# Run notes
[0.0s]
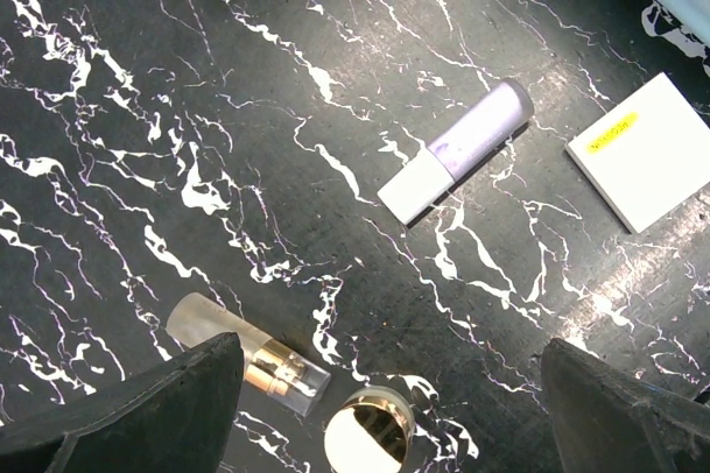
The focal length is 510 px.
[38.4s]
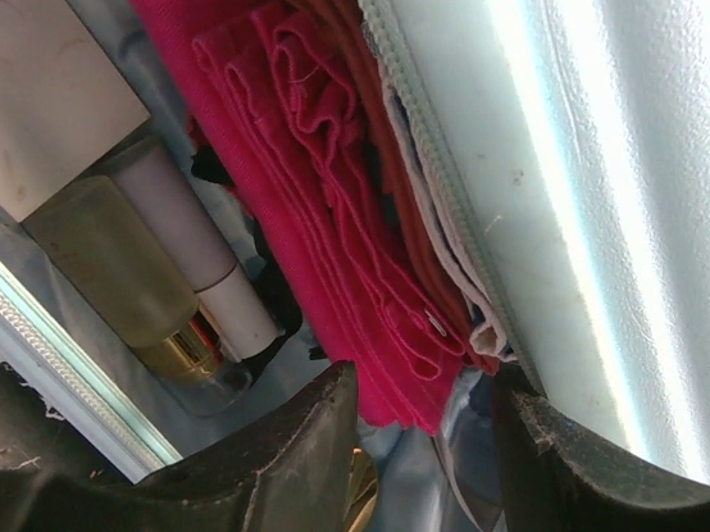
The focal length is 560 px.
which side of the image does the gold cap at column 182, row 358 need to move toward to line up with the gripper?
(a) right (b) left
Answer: a
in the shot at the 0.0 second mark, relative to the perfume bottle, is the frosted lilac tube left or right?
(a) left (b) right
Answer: b
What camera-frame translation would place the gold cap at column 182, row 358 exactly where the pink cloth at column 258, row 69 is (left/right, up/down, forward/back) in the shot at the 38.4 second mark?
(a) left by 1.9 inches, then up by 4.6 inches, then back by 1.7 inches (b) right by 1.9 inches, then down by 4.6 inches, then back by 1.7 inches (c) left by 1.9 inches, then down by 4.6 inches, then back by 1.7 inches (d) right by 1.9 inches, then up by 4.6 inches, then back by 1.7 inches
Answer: d
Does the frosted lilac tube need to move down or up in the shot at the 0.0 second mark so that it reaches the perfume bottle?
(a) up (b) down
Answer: b
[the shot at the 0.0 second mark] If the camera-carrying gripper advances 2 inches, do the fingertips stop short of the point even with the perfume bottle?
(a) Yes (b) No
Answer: a
